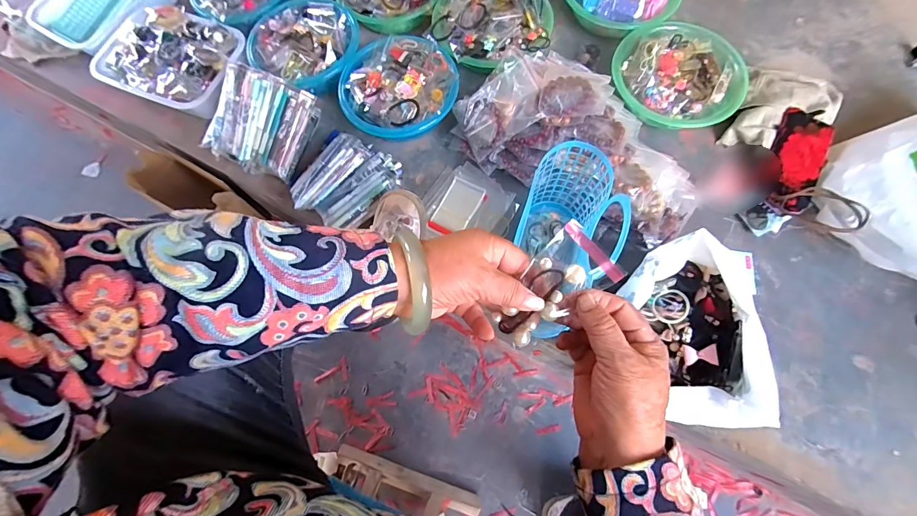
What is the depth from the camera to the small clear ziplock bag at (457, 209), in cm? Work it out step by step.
Edge pixels: (467, 181), (441, 234)
Actual span across the view ≈ 10.9 cm
Apparent span = √((467 − 441)² + (234 − 181)²) = 59 px
Focal length ≈ 390 px
Depth = focal length × actual span / apparent span = 390 × 10.9 / 59 = 72.1 cm
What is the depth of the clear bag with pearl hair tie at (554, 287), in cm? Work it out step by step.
Edge pixels: (500, 332), (597, 245)
Actual span across the view ≈ 10.2 cm
Apparent span = √((597 − 500)² + (332 − 245)²) = 130 px
Depth = focal length × actual span / apparent span = 390 × 10.2 / 130 = 30.6 cm
